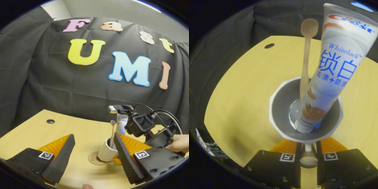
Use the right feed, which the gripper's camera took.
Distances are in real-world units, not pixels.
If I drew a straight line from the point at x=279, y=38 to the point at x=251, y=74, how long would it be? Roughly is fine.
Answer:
0.30 meters
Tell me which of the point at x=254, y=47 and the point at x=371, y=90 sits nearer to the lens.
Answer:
the point at x=371, y=90
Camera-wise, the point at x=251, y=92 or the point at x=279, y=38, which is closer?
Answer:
the point at x=251, y=92
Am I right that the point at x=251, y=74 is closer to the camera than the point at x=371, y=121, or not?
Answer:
no
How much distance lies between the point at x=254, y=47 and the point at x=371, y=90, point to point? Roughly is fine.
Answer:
0.61 meters
